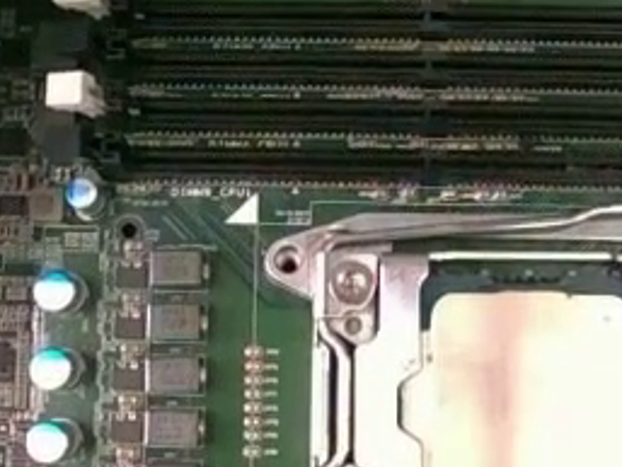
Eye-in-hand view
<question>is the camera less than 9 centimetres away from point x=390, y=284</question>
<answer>Nope.</answer>
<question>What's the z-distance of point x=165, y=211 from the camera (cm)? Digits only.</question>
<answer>19.7</answer>
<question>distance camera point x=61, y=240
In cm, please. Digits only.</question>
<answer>19.6</answer>
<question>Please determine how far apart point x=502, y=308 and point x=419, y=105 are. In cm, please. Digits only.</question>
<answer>4.4</answer>
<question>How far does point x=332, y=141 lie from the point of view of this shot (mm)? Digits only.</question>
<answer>198</answer>
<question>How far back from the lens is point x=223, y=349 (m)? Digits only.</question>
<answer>0.191</answer>
